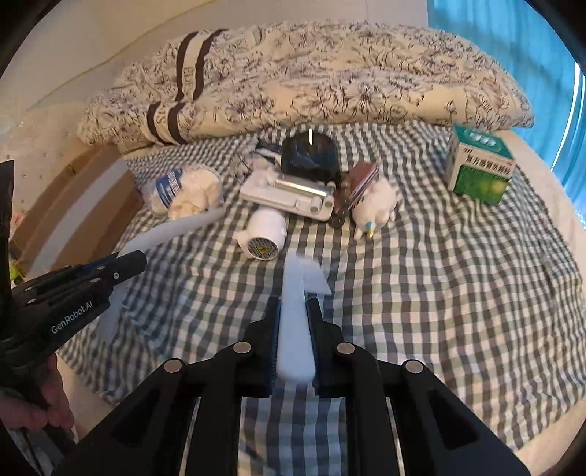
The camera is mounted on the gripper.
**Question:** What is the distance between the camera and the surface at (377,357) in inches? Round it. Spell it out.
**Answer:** Six inches.

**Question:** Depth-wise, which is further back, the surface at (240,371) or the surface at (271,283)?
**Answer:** The surface at (271,283).

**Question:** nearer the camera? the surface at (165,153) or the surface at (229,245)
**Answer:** The surface at (229,245).

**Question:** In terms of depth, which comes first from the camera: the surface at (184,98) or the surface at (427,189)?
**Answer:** The surface at (427,189).

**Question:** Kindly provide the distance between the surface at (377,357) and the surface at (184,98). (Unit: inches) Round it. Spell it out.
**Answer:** Thirty-four inches.

